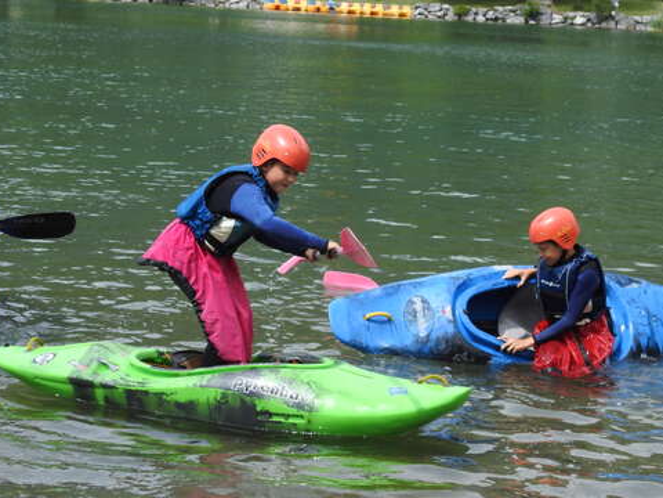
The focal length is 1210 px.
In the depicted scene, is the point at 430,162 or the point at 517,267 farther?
the point at 430,162

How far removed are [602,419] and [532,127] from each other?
17.1 metres

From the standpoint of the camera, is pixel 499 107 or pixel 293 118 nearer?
pixel 293 118

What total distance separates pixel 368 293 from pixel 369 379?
2.57 metres

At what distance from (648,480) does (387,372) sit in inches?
102

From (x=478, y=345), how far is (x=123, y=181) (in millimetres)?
8106

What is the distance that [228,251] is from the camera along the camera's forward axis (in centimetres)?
736

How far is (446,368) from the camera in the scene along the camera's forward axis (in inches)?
359

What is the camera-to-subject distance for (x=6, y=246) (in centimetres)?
1219

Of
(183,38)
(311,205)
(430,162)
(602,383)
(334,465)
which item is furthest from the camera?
(183,38)

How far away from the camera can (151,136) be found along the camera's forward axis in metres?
20.5

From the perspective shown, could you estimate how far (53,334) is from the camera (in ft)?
30.7

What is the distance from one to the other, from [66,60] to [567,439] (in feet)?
91.4

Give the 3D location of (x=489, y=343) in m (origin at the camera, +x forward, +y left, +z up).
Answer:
(9.18, -1.21, -0.72)

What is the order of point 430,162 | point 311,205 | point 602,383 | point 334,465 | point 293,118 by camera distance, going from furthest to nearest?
point 293,118 > point 430,162 > point 311,205 > point 602,383 > point 334,465

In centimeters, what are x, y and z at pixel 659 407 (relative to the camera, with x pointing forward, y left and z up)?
(833, -228, -110)

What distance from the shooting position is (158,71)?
104ft

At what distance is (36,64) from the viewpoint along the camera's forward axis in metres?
31.5

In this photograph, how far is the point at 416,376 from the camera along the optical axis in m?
8.92

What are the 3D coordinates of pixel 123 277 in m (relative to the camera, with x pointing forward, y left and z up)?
(11.22, 1.92, -0.26)

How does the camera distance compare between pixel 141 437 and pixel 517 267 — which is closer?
pixel 141 437

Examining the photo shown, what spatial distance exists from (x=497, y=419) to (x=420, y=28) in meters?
59.0

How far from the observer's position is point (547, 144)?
22091 mm
